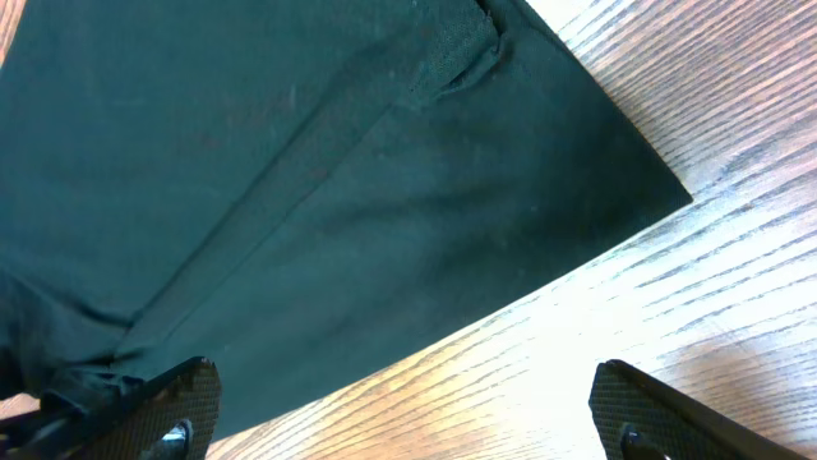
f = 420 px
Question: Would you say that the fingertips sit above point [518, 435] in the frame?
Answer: yes

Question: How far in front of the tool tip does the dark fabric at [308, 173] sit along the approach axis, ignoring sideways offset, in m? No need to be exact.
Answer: 0.15 metres

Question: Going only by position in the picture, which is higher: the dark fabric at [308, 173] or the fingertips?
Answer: the dark fabric at [308, 173]

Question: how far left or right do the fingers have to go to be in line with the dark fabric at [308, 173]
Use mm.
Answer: 54 millimetres left

